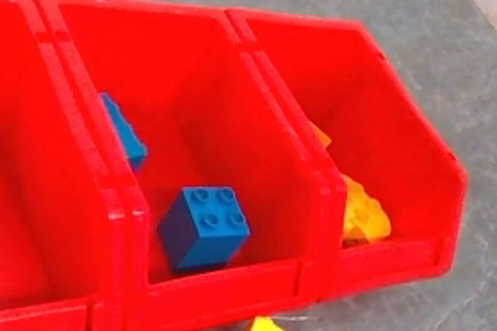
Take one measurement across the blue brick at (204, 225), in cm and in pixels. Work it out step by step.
Physical span ≈ 4.8 cm
Edges: (161, 240), (242, 213)
Apparent span = √((242 - 161)² + (240 - 213)²) = 85 px
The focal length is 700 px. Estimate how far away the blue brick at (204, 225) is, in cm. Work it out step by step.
Distance = focal length × physical span / apparent span = 700 × 4.8 / 85 = 39.5 cm
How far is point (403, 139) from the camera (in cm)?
46.4
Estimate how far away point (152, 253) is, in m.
0.390
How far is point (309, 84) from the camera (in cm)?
50.8
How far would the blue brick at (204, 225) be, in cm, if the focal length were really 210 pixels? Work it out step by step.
Distance = focal length × physical span / apparent span = 210 × 4.8 / 85 = 11.9 cm
